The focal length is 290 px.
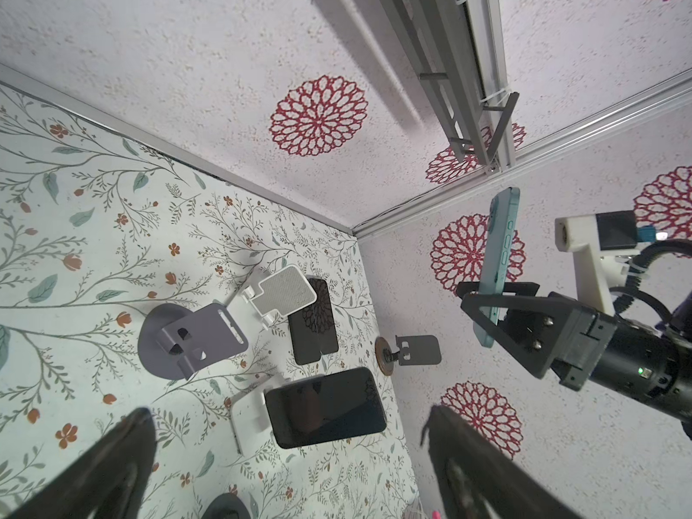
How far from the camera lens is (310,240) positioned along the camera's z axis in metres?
0.671

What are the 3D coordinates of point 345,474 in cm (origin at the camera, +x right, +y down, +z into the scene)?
(-0.5, 36.0, 52.9)

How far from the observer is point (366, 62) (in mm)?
424

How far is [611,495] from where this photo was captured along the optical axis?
664 millimetres

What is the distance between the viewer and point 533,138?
73.7 cm

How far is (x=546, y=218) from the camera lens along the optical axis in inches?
29.93

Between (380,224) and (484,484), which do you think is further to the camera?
(380,224)

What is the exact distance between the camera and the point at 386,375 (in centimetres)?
78.8

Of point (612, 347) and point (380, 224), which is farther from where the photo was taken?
point (380, 224)

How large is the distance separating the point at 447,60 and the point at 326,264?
474 millimetres

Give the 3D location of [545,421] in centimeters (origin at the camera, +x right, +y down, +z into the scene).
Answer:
(41.9, 32.7, 72.0)

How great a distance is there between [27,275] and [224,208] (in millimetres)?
275

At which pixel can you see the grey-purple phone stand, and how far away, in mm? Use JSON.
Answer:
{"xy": [192, 337], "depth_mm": 279}

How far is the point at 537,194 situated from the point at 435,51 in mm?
603

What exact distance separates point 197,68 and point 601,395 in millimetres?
914

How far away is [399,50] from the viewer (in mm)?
423

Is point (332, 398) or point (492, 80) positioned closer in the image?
point (332, 398)

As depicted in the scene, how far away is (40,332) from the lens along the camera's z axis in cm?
21.6
